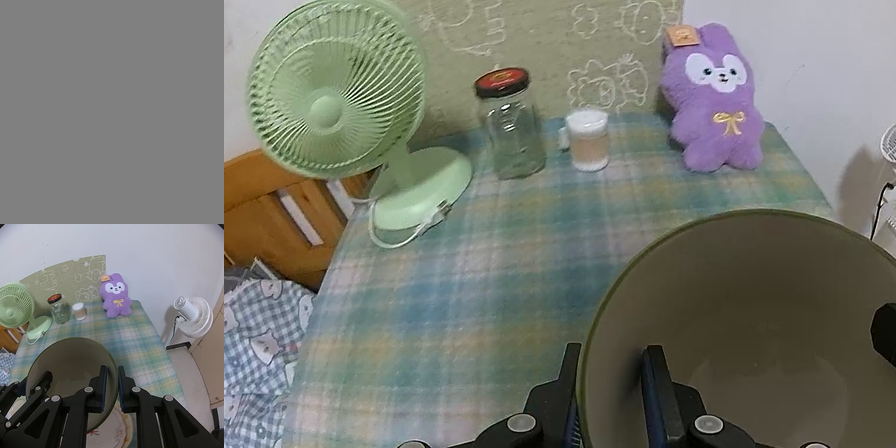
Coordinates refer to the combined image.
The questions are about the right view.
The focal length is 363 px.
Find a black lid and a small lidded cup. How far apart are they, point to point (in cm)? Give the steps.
Black lid: pixel (502, 82), depth ≈ 38.7 cm
Small lidded cup: pixel (586, 141), depth ≈ 45.0 cm
Gap across the image ≈ 11.7 cm
Depth gap = 45.0 - 38.7 = 6.3 cm
Distance = √(gap across the image² + depth gap²) = √(11.7² + 6.3²) = 13.3 cm
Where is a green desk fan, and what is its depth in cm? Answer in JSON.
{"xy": [336, 114], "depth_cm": 25.2}
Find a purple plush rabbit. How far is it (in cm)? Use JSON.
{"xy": [718, 102], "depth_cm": 43.3}
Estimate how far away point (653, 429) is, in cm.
8.2
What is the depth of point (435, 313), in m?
0.350
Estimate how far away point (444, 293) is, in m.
0.366
